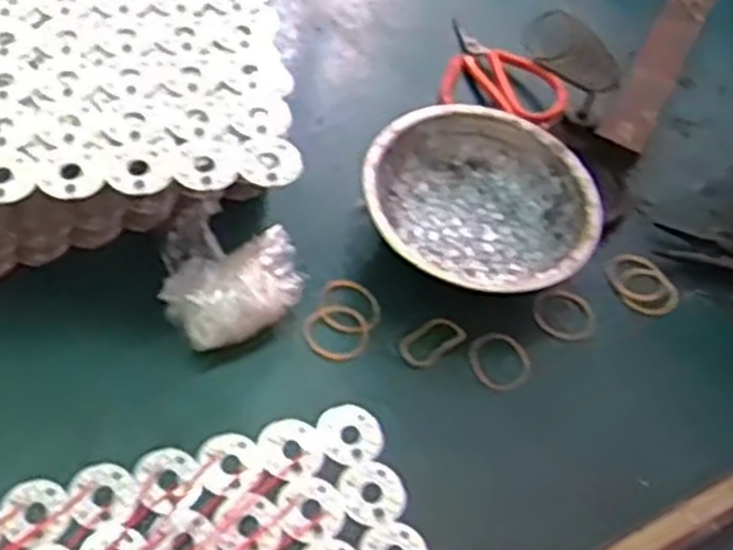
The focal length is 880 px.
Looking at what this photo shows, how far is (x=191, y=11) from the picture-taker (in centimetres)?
47.0

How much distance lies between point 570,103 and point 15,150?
0.349 m

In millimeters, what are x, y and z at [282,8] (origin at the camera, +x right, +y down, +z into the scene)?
(-58, -182, 597)

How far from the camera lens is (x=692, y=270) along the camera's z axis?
1.707ft

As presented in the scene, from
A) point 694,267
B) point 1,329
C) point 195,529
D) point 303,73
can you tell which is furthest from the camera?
point 303,73

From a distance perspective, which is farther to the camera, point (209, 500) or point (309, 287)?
point (309, 287)

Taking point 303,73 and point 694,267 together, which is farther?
point 303,73

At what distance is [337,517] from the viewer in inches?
16.37

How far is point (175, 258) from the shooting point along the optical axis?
0.483 m

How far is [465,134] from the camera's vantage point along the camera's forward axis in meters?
0.529

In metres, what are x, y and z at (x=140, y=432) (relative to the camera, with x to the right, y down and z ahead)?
(-0.110, 0.076, 0.423)

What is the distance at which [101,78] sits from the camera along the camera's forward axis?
1.407 feet

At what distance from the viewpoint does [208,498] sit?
41.1 centimetres

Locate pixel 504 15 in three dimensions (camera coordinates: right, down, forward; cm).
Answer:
(9.9, -18.9, 65.0)

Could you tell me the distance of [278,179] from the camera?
1.351 ft

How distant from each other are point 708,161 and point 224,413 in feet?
1.133

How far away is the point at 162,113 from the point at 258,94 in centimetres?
5.0

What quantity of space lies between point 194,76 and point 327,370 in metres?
0.166

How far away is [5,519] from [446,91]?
376 mm

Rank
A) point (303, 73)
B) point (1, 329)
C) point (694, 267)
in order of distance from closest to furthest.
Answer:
1. point (1, 329)
2. point (694, 267)
3. point (303, 73)

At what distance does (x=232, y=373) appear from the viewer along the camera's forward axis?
0.452m

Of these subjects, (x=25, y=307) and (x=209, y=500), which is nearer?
(x=209, y=500)

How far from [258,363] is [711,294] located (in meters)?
0.256
